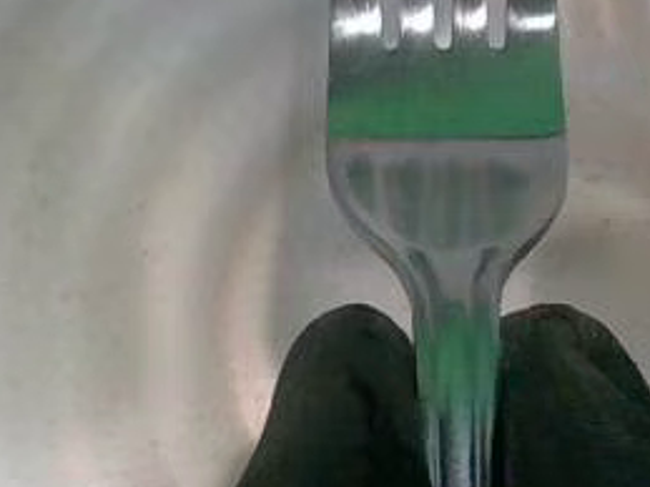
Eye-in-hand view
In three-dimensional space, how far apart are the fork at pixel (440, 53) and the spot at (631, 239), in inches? About 1.4 inches
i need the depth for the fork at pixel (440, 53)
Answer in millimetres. About 108 millimetres
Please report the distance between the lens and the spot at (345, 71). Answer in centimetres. About 10.9 centimetres
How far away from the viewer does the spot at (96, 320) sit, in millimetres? About 120 millimetres
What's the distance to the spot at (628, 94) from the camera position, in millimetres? About 121 millimetres
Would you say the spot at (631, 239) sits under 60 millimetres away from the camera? No
